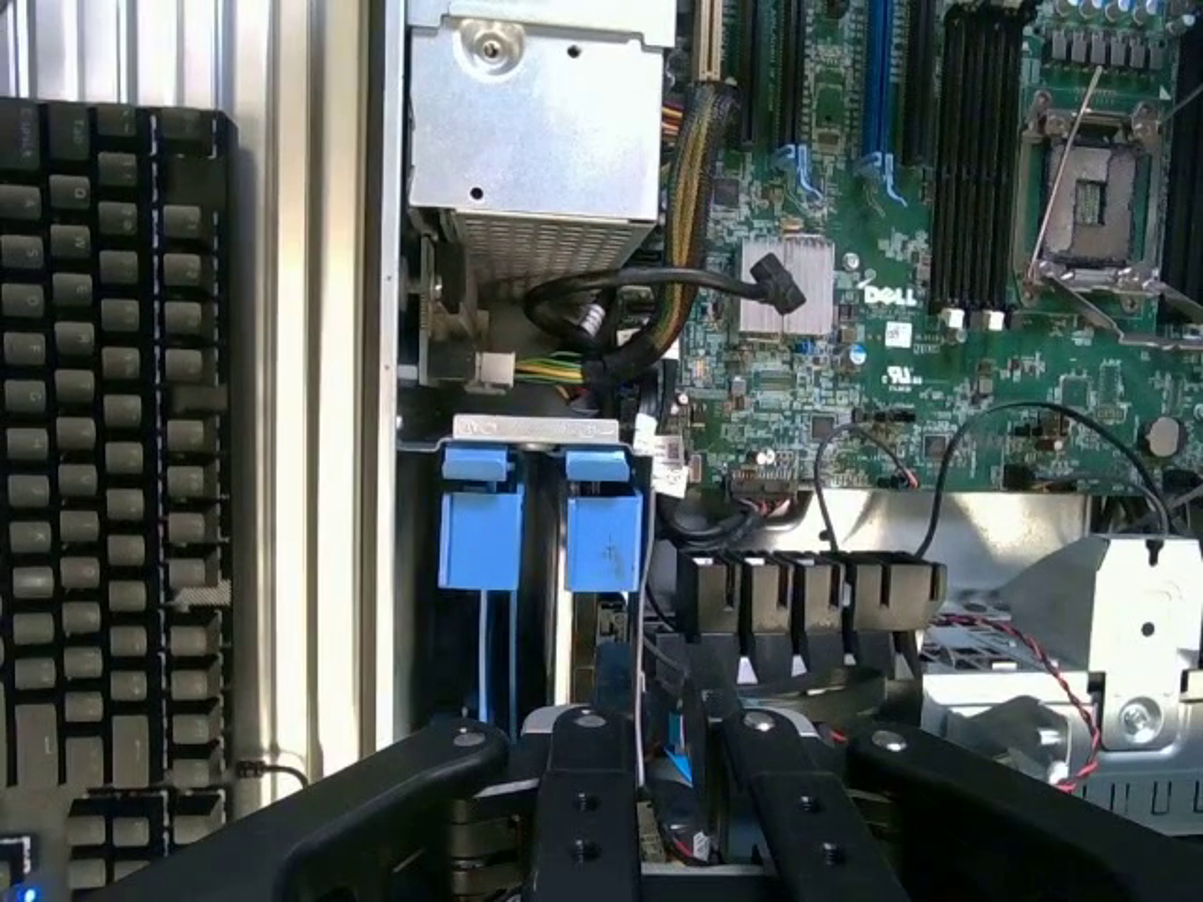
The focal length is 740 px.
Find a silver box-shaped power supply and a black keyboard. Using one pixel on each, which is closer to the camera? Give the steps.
Silver box-shaped power supply: pixel (532, 93), depth ≈ 18.1 cm
Black keyboard: pixel (115, 192), depth ≈ 29.4 cm
Compare the depths: 18.1 < 29.4
Answer: silver box-shaped power supply
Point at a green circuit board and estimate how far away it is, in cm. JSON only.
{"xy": [765, 393], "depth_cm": 34.9}
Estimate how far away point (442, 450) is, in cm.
19.8
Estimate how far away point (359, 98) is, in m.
0.334
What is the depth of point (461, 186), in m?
0.181
